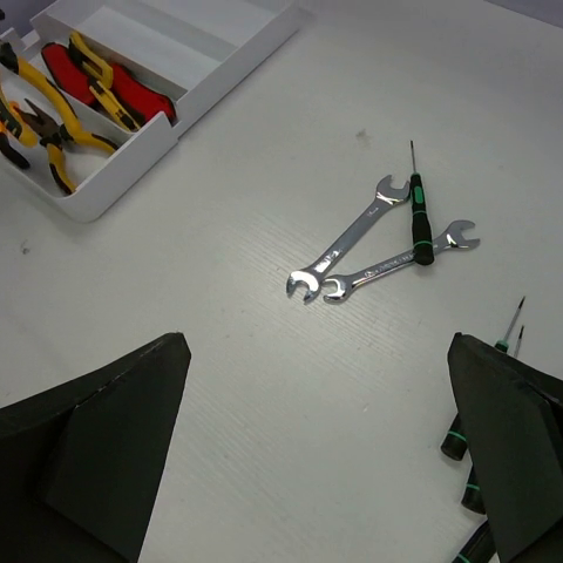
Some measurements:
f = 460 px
- By how much, and which way, is the large silver wrench at (387, 196) off to the side of the gripper (m)? Digits only. Positive means right.
= 0.066
- Along the line the hand is pointing, how far ahead of the fingertips does the screwdriver at (421, 228) lie (m)? Digits only.
= 0.213
- Does the end effector have to travel left to line up with the screwdriver at (421, 228)? Answer yes or no.
= No
